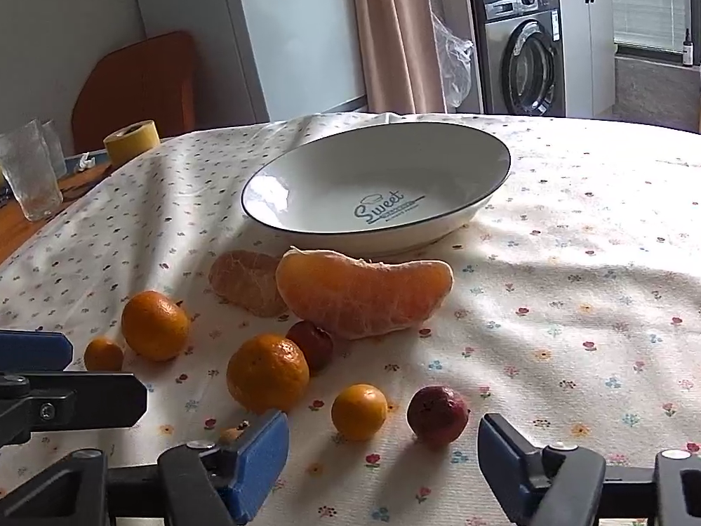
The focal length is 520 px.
Prompt: Give a pixel on the flowered tabletop, and its distance along the optical axis in inches.
Response: column 612, row 254, 12.3in

Prompt: the depth at the large peeled segment located at column 363, row 293 in inches?
Response: 10.8in

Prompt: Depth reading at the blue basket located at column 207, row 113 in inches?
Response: The camera can't see the blue basket from here.

Prompt: How much is the width of the dark red fruit located at column 437, row 416 in inches?
Response: 1.0in

Prompt: Do you have the white bowl in sight? (Y/N)
Response: Y

